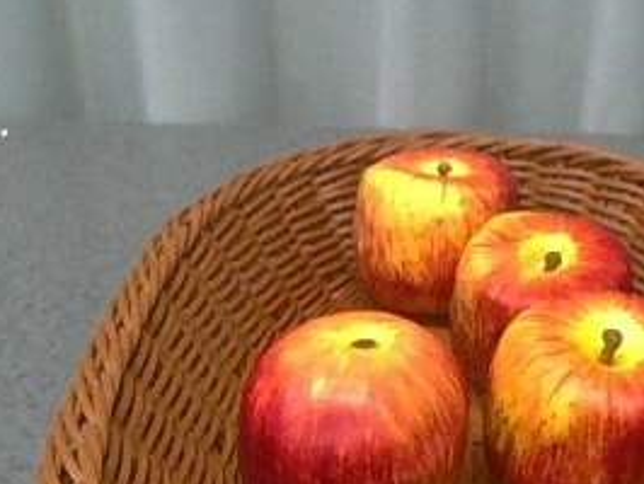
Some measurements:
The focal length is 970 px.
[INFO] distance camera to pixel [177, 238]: 36.9 cm.
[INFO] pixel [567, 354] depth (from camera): 27.2 cm.
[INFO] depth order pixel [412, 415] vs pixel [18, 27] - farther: Pixel [18, 27].
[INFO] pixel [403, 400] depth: 25.6 cm.
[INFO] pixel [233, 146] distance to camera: 65.4 cm.
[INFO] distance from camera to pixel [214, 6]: 66.9 cm.
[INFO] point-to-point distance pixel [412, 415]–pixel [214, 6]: 47.1 cm.
